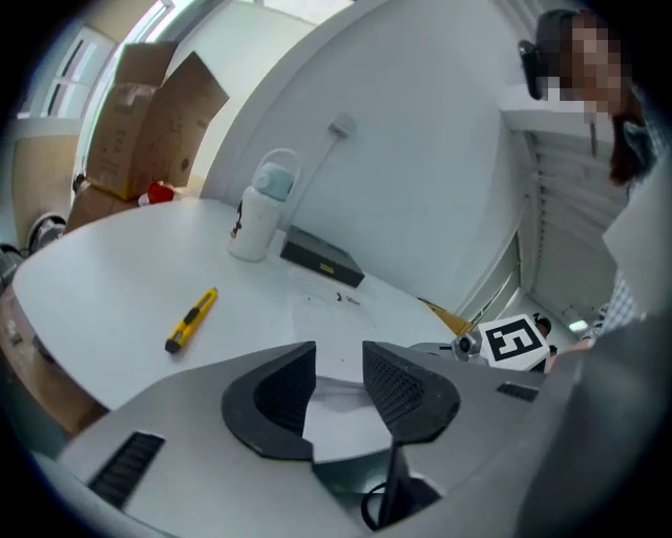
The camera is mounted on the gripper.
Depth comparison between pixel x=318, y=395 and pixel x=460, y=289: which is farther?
pixel x=460, y=289
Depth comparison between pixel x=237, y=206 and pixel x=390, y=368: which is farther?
pixel x=237, y=206
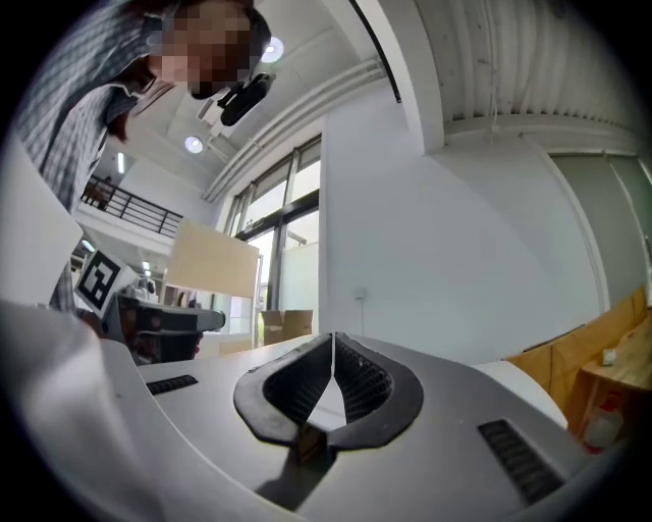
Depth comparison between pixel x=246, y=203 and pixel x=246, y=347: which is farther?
pixel x=246, y=203
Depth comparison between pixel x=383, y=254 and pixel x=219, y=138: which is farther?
pixel x=219, y=138
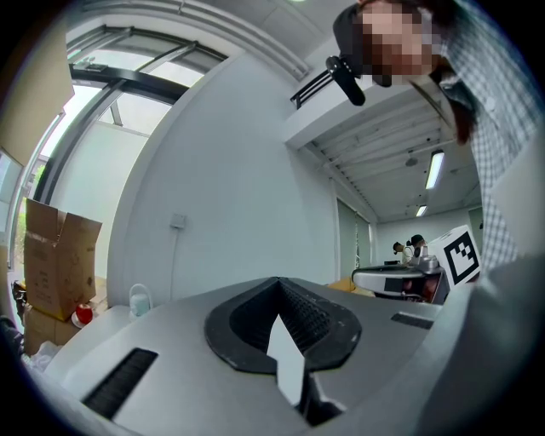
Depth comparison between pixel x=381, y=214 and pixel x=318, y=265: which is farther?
pixel x=381, y=214
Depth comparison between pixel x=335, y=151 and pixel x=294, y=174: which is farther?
pixel x=335, y=151
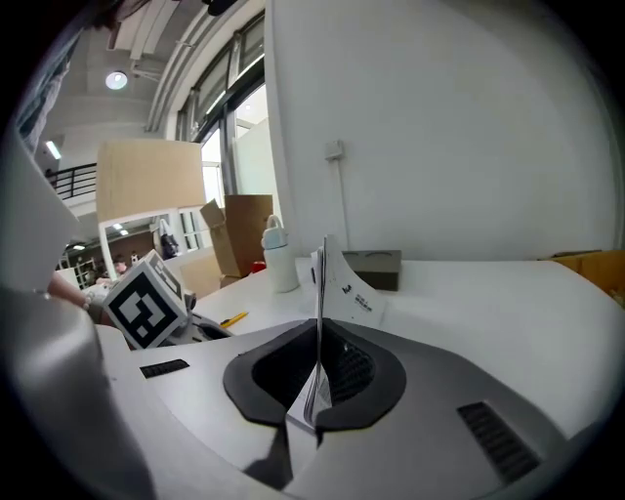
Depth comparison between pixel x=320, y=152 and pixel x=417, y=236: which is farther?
pixel x=320, y=152
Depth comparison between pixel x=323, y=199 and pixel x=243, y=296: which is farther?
pixel x=323, y=199
